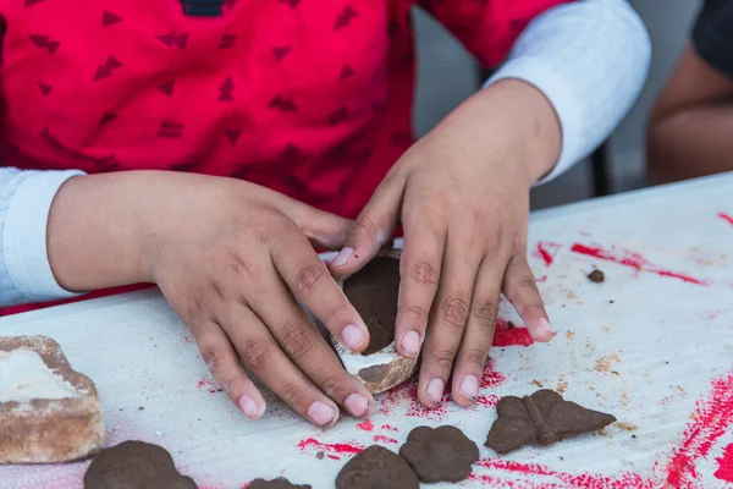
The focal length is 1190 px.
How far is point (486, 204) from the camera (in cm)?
55.5
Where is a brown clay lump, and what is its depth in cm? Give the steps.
Pixel: (541, 421)
Endpoints: (491, 427), (615, 417)
Span in the image = sqrt((615 - 491)^2 + (427 - 417)^2) = 124 px
True span ≈ 4.9 cm
Depth = focal length * true span / span in the image = 1190 * 4.9 / 124 = 47.0 cm
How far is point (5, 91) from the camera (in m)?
0.599
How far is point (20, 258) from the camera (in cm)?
54.8
